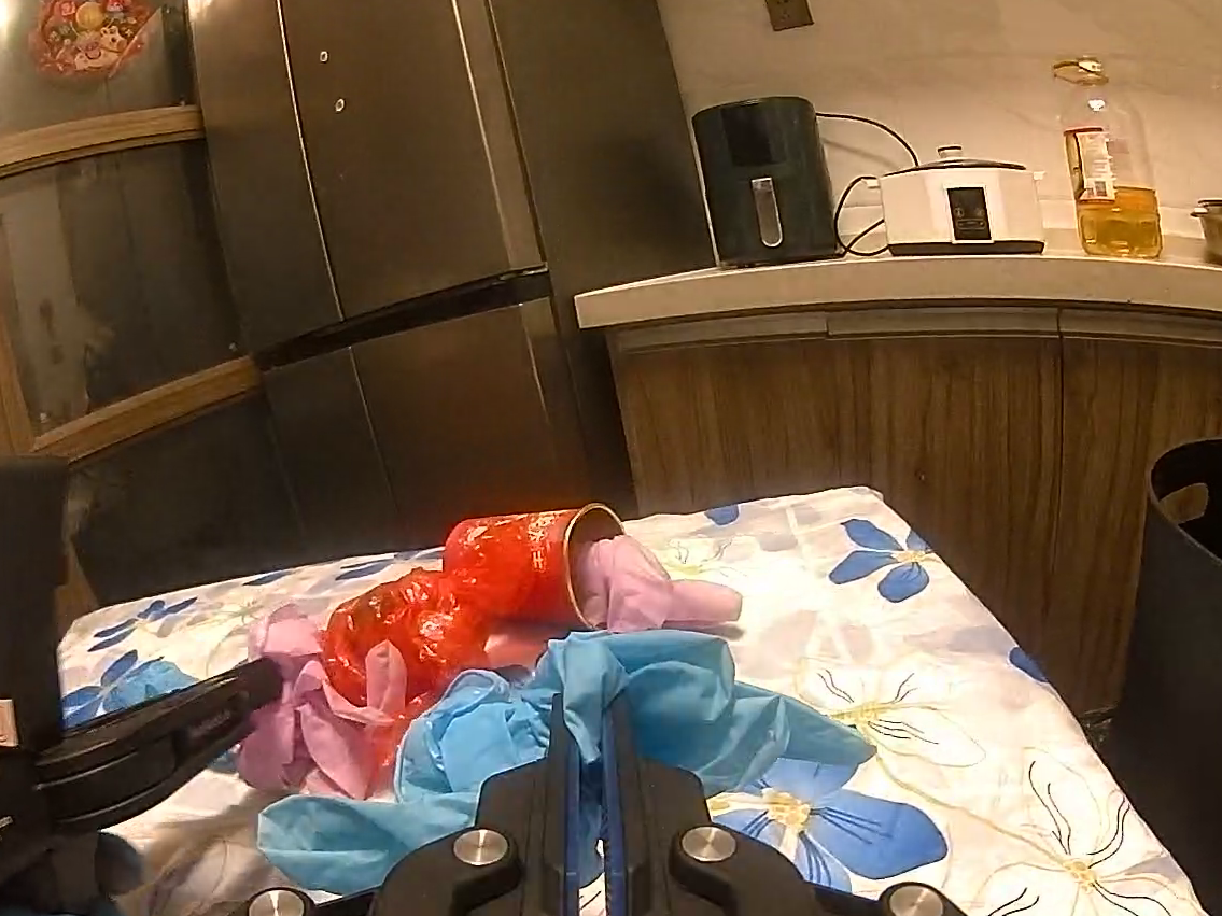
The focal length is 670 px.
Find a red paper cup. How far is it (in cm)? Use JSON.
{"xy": [511, 565], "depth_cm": 29.7}
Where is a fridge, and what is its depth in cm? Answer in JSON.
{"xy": [445, 128], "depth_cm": 72.6}
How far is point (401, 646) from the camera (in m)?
0.26
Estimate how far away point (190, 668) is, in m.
0.38
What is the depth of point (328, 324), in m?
0.99
